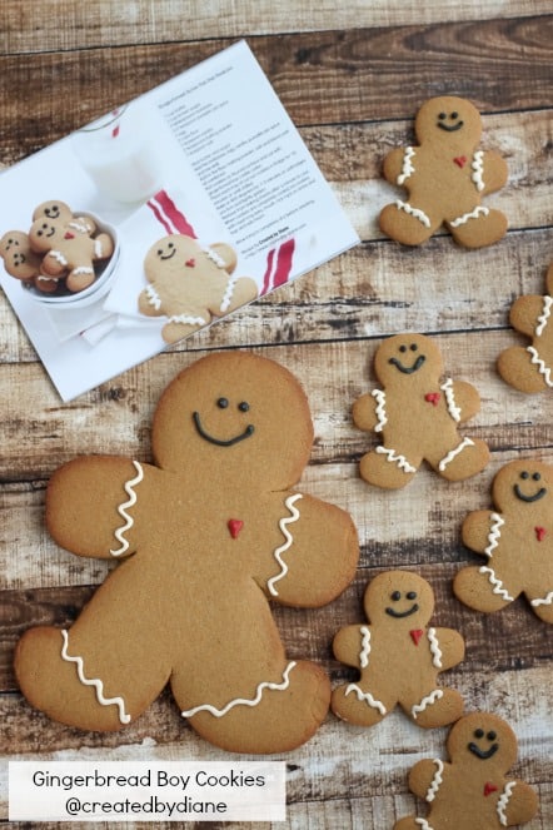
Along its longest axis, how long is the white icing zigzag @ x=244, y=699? 65 mm
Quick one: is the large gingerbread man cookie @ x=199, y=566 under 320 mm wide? yes
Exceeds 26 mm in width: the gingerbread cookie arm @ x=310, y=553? yes
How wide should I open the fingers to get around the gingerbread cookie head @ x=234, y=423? 83 mm
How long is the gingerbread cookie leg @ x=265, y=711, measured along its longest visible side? 72 mm
